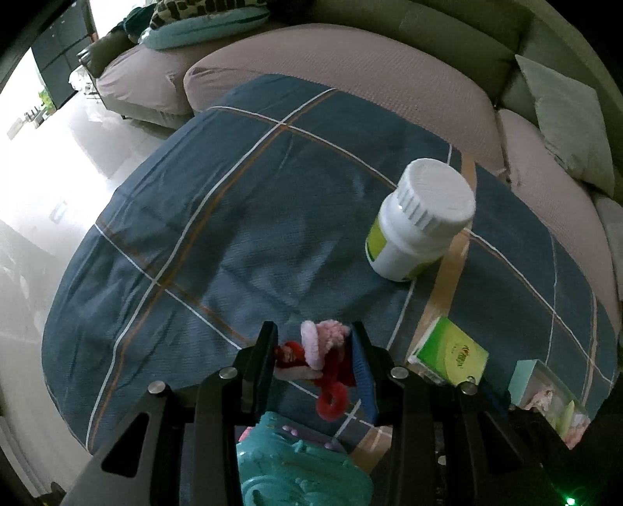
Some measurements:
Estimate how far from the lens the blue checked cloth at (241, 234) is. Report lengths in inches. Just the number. 7.9
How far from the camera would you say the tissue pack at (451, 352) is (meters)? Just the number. 0.159
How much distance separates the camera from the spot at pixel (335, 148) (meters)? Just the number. 0.239
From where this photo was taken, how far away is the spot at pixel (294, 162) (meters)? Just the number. 0.226
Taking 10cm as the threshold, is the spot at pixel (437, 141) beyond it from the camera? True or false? True.
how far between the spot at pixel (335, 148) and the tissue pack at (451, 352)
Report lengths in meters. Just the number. 0.232
